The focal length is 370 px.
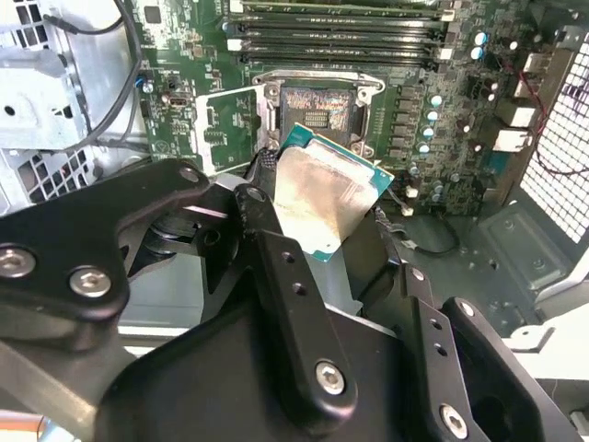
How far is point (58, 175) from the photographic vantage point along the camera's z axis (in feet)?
0.954

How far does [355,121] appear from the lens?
0.297 meters

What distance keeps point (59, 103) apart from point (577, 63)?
32.4 cm

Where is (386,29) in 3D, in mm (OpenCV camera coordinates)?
(66, -135, 258)

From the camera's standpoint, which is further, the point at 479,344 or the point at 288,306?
the point at 479,344

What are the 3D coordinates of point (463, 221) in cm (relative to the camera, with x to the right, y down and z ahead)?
(16.1, 0.2, 34.4)

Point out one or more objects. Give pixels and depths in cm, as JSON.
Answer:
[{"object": "cpu cover", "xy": [225, 129], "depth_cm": 30.6}]

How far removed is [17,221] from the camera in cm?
6.3

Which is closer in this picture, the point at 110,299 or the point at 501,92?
the point at 110,299

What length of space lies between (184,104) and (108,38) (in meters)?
0.076

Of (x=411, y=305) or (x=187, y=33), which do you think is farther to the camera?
(x=187, y=33)

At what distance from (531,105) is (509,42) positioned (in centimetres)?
4.8

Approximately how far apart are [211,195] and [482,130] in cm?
26.7

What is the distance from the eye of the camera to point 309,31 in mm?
259

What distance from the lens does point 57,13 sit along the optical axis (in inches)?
10.57

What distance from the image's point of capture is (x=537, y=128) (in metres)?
0.268

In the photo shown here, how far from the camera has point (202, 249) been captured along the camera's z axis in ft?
0.350

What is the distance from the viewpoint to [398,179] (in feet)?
1.074
